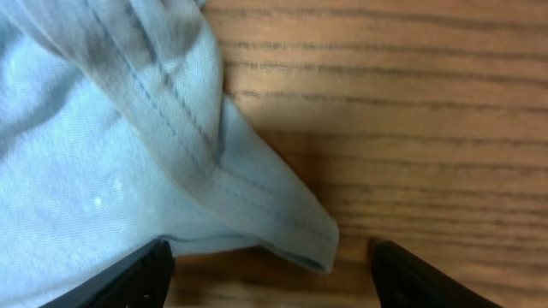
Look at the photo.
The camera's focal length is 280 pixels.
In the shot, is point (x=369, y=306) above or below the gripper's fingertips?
below

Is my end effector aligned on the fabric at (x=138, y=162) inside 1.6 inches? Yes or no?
no

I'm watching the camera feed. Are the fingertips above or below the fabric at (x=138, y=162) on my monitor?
below

